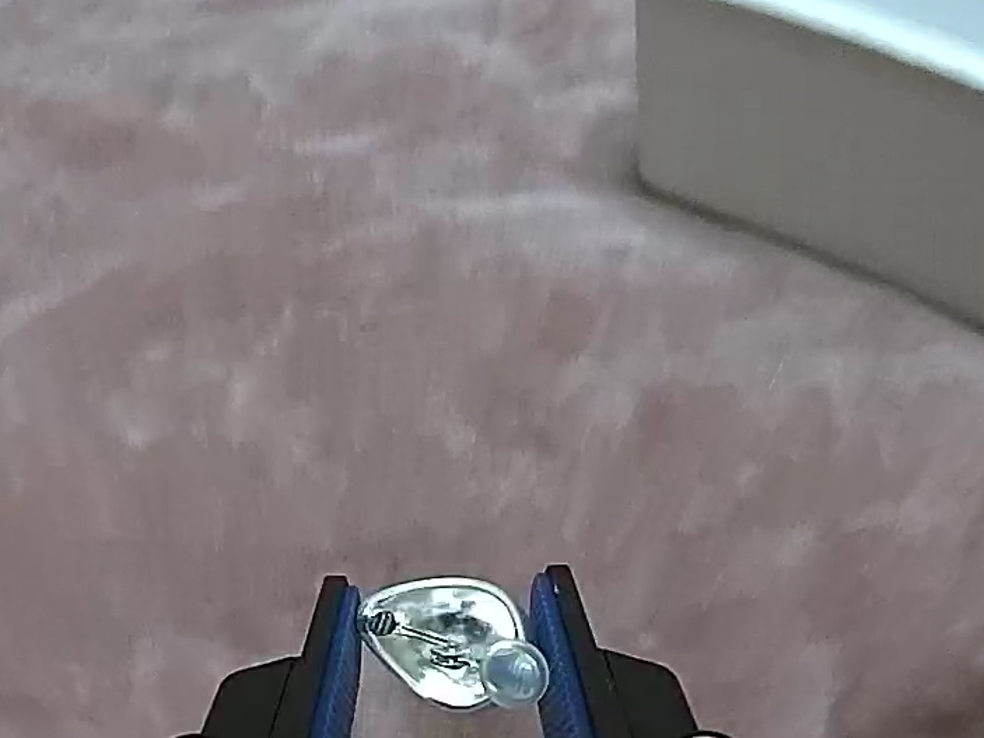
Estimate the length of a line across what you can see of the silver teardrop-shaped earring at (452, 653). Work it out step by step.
Actual span ≈ 1.9 cm
Endpoints: (444, 577), (459, 710)
Span in pixels = √((459 - 444)² + (710 - 577)²) = 134 px
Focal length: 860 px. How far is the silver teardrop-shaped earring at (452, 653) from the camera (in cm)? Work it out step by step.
Depth = focal length × actual span / span in pixels = 860 × 1.9 / 134 = 12.2 cm
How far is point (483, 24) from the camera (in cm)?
34.9
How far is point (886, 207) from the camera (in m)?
0.23
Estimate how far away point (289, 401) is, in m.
0.24
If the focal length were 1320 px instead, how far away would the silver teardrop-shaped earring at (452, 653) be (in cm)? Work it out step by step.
Depth = focal length × actual span / span in pixels = 1320 × 1.9 / 134 = 18.7 cm
